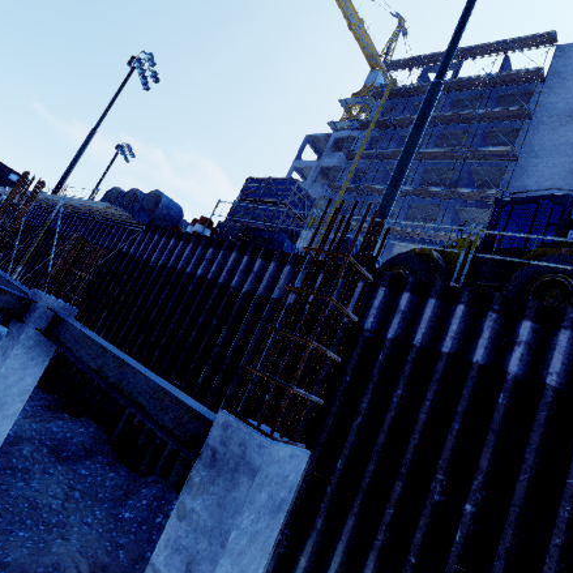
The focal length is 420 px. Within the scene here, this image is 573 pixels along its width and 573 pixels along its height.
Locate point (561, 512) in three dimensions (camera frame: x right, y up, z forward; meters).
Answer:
(3.48, -2.84, 5.71)

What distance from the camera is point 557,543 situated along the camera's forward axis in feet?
18.4

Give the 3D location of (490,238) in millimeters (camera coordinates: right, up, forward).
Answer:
(5495, 1351, 11613)

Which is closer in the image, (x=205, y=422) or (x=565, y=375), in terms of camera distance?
(x=205, y=422)

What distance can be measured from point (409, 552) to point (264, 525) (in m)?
4.09

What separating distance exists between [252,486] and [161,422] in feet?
5.07

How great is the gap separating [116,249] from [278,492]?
1322cm

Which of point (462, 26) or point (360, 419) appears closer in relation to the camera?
point (360, 419)

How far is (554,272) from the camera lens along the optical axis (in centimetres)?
894

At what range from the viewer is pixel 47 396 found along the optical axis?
13.1 meters

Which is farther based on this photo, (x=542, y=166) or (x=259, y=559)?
(x=542, y=166)

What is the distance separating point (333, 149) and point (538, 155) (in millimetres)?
23204

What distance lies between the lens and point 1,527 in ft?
22.5

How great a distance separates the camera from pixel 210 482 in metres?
3.38

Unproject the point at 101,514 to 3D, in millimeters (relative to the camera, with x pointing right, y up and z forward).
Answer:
(-3593, -4375, 8150)

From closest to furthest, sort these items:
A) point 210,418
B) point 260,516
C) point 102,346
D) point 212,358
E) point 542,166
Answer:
point 260,516 < point 210,418 < point 102,346 < point 212,358 < point 542,166

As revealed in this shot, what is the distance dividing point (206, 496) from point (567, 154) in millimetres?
37873

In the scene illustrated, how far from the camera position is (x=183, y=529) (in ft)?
11.0

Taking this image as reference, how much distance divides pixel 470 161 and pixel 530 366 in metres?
34.0

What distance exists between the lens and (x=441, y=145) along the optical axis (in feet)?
138

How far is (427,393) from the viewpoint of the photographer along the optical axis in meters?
7.15

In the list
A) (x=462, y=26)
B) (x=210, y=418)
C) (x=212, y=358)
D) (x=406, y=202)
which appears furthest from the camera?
(x=406, y=202)

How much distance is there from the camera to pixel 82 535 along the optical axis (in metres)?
7.33
